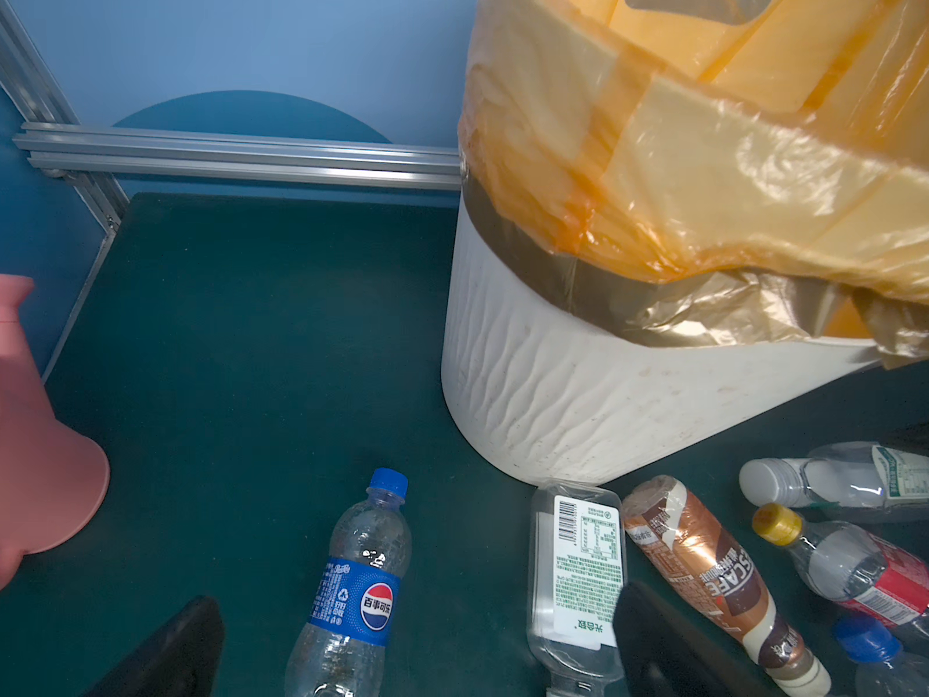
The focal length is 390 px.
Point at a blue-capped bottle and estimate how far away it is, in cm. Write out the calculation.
Pixel: (335, 664)
Opposite edges: (321, 579), (397, 596)
Size in the image = sqrt((397 - 321)^2 + (596 - 579)^2) = 78 px
True size: about 5.3 cm
Depth = focal length * true size / size in the image = 390 * 5.3 / 78 = 26.5 cm
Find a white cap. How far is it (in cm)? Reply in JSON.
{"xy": [773, 482], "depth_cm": 34.3}
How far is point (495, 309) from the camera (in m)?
0.223
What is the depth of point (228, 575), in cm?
30.9
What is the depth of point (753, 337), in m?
0.140
